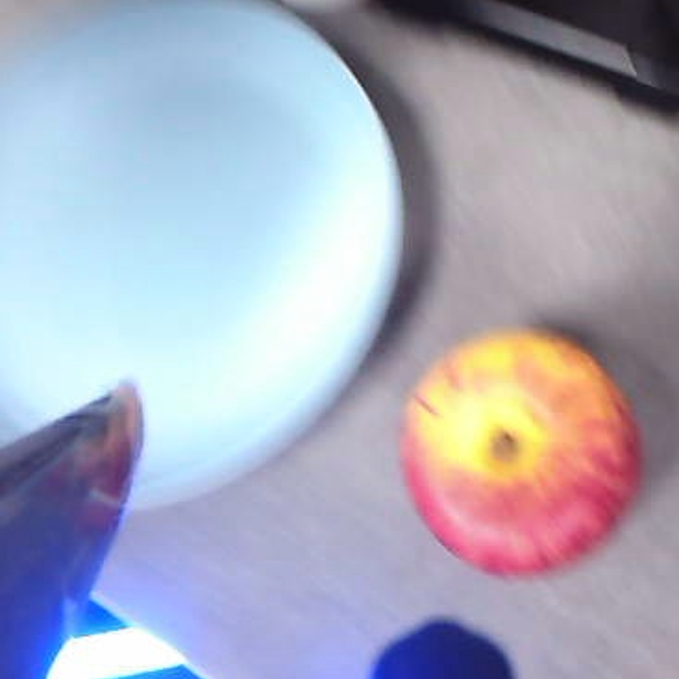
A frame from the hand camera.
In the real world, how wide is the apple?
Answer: ~6.5 cm
